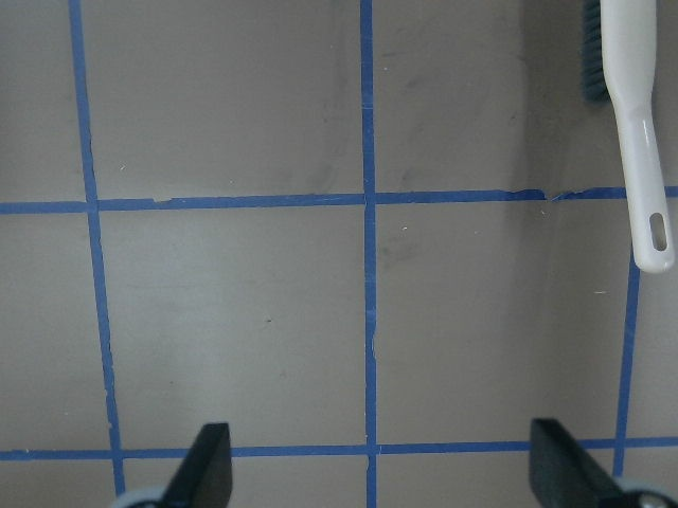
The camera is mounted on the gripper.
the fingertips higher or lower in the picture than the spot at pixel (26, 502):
higher
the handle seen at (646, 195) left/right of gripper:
right
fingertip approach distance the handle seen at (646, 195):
20.5 cm
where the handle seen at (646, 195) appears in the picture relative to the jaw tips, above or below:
above
